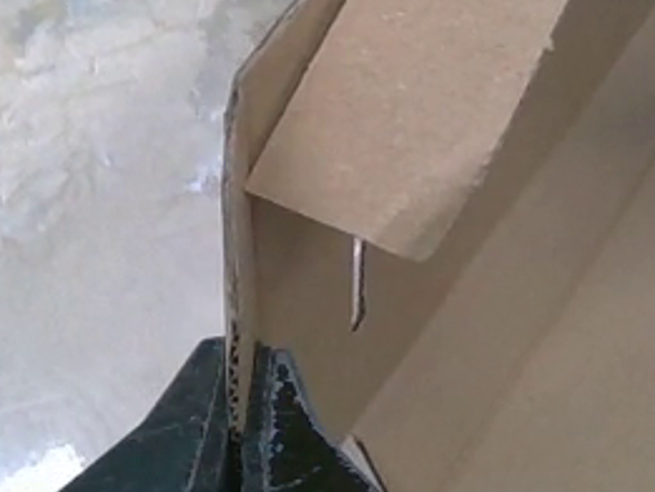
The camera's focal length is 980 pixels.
Question: The surface at (197, 267) is how far from the camera?
A. 45.8 centimeters
B. 31.6 centimeters
Answer: B

Question: What is the Euclidean distance between the surface at (197, 267) and the surface at (475, 355)?
A. 9.5 centimeters
B. 15.2 centimeters
Answer: A

Question: What is the Euclidean distance between the surface at (643, 382) and the surface at (186, 340)?
A. 2.9 centimeters
B. 13.9 centimeters
C. 6.4 centimeters
Answer: B

Question: What's the distance to the surface at (643, 382) from the camera position?
A. 52.5 centimeters
B. 93.9 centimeters
C. 167.9 centimeters
D. 29.4 centimeters
Answer: D

Question: Estimate the camera's range to the surface at (553, 445).
A. 57.2 centimeters
B. 28.2 centimeters
C. 40.2 centimeters
D. 81.4 centimeters
Answer: B

Question: Quick check: how far is the surface at (575, 299) from the surface at (553, 445)?
A. 4.5 centimeters
B. 3.0 centimeters
C. 2.1 centimeters
Answer: A

Question: depth from camera for the surface at (186, 340)
A. 31.0 centimeters
B. 58.5 centimeters
C. 110.2 centimeters
Answer: A

Question: Estimate the distance between the camera and the surface at (500, 422).
A. 134.7 centimeters
B. 28.1 centimeters
C. 294.7 centimeters
D. 61.6 centimeters
Answer: B

